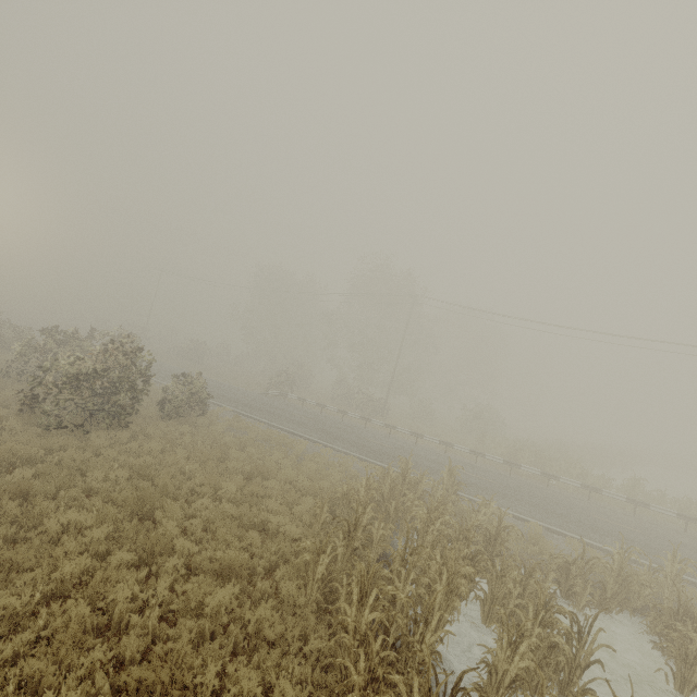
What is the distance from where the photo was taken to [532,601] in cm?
643

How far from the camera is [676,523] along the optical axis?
1855 centimetres

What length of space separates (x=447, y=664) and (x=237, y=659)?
3.83 m

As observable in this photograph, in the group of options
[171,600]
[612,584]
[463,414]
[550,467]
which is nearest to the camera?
[171,600]

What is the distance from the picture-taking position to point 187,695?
14.9ft

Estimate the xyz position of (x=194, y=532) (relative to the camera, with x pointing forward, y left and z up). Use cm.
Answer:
(809, 358, -426)

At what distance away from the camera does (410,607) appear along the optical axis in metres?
6.44

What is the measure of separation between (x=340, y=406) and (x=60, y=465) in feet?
79.2

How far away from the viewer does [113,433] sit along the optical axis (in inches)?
525

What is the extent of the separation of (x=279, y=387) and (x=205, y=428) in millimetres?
15440

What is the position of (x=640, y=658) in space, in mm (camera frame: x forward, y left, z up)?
(8430, -7073, -7495)

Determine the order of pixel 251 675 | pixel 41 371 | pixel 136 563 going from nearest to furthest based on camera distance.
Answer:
pixel 251 675
pixel 136 563
pixel 41 371

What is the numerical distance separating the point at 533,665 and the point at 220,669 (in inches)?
180

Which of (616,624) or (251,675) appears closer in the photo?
(251,675)

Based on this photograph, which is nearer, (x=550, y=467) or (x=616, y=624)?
(x=616, y=624)

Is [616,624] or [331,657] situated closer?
[331,657]

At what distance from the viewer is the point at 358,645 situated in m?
5.09

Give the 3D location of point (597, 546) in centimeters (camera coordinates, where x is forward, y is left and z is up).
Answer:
(1263, -902, -717)

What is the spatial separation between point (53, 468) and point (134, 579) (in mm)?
4968

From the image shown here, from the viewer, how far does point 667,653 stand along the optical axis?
7.84 meters

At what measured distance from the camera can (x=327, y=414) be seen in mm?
29078
